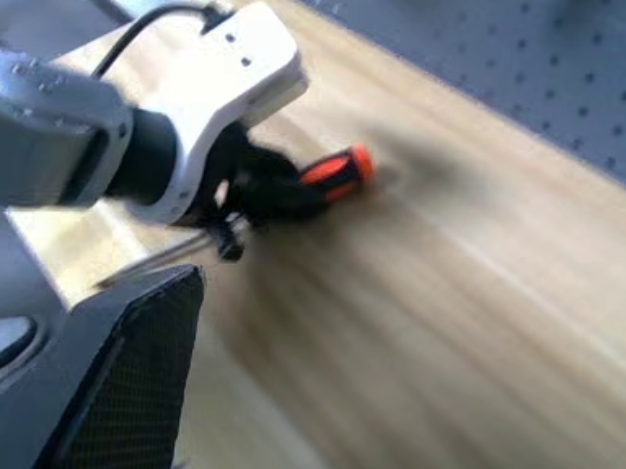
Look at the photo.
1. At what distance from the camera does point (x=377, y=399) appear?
About 329 mm
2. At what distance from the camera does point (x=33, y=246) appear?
About 443 mm
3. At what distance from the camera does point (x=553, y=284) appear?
About 351 mm
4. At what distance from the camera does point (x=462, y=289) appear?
About 362 mm
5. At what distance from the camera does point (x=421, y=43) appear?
About 485 mm
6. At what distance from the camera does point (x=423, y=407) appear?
About 321 mm
